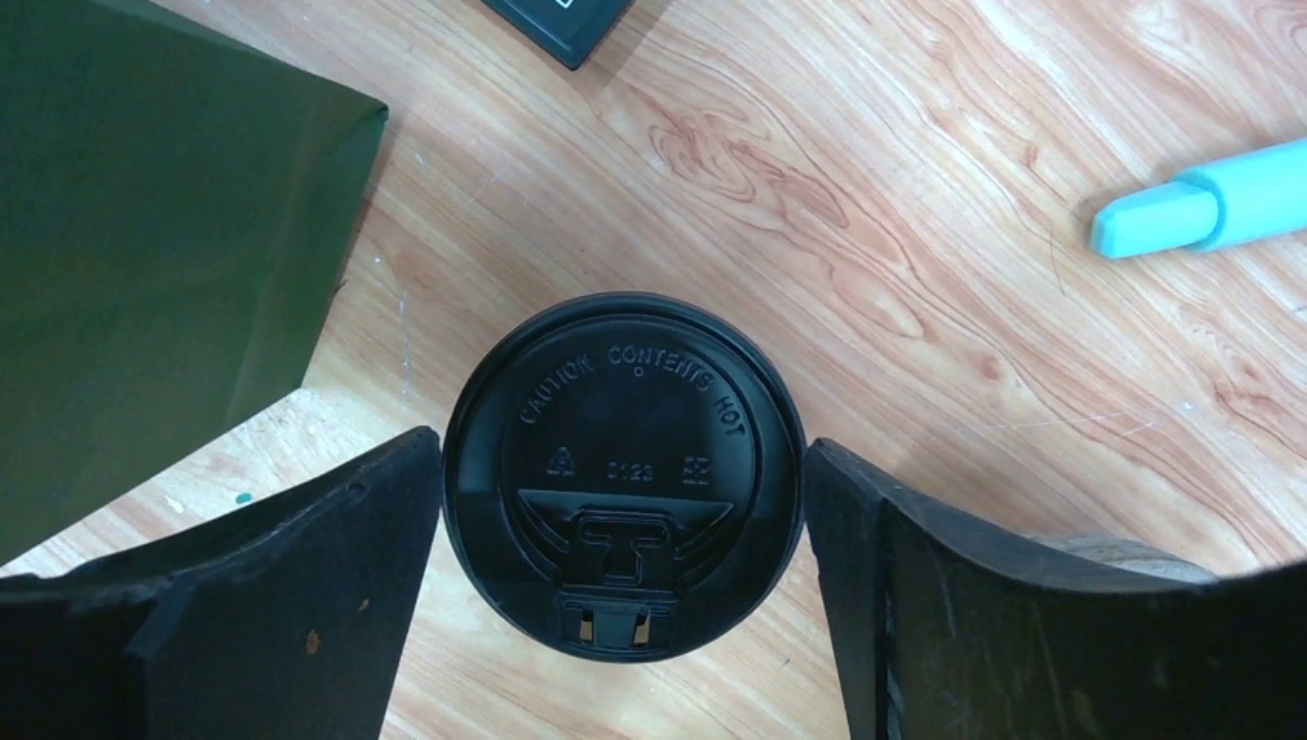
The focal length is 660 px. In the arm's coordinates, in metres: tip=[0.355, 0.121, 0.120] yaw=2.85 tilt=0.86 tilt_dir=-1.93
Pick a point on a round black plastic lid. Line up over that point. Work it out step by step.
Round black plastic lid: pixel (623, 443)
Going straight down, the gripper lands at: (620, 446)
Offset right in the picture: about -0.001 m
Offset up in the picture: about 0.002 m
Picture right, in the arm's axes = (cos(yaw), sin(yaw)) = (cos(2.85), sin(2.85)) = (-0.958, 0.287)
Picture up, in the arm's axes = (-sin(yaw), cos(yaw)) = (-0.287, -0.958)
Move = offset right * picture right + offset up * picture up = -0.001 * (-0.958, 0.287) + 0.002 * (-0.287, -0.958) = (0.000, -0.002) m
New position = tip + move = (0.355, 0.121) + (0.000, -0.002) = (0.355, 0.119) m
Length of the move = sqrt(0.000^2 + (-0.002)^2) = 0.002 m
Lined up already (within 0.02 m)? 0.002 < 0.02, so yes
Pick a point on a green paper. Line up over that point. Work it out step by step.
Green paper: pixel (128, 378)
Going straight down, the gripper lands at: (620, 446)
Offset right in the picture: about -0.108 m
Offset up in the picture: about 0.017 m
Picture right, in the arm's axes = (cos(yaw), sin(yaw)) = (cos(2.85), sin(2.85)) = (-0.958, 0.287)
Picture up, in the arm's axes = (-sin(yaw), cos(yaw)) = (-0.287, -0.958)
Move = offset right * picture right + offset up * picture up = -0.108 * (-0.958, 0.287) + 0.017 * (-0.287, -0.958) = (0.099, -0.047) m
New position = tip + move = (0.355, 0.121) + (0.099, -0.047) = (0.454, 0.074) m
Length of the move = sqrt(0.099^2 + (-0.047)^2) = 0.110 m
Lined up already (within 0.02 m)? 0.110 >= 0.02, so no
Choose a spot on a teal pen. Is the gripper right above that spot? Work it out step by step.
Teal pen: pixel (1232, 201)
Going straight down, the gripper lands at: (620, 446)
Offset right in the picture: about 0.216 m
Offset up in the picture: about 0.073 m
Picture right, in the arm's axes = (cos(yaw), sin(yaw)) = (cos(2.85), sin(2.85)) = (-0.958, 0.287)
Picture up, in the arm's axes = (-sin(yaw), cos(yaw)) = (-0.287, -0.958)
Move = offset right * picture right + offset up * picture up = 0.216 * (-0.958, 0.287) + 0.073 * (-0.287, -0.958) = (-0.228, -0.008) m
New position = tip + move = (0.355, 0.121) + (-0.228, -0.008) = (0.127, 0.113) m
Length of the move = sqrt((-0.228)^2 + (-0.008)^2) = 0.228 m
Lined up (within 0.02 m)? 0.228 >= 0.02, so no
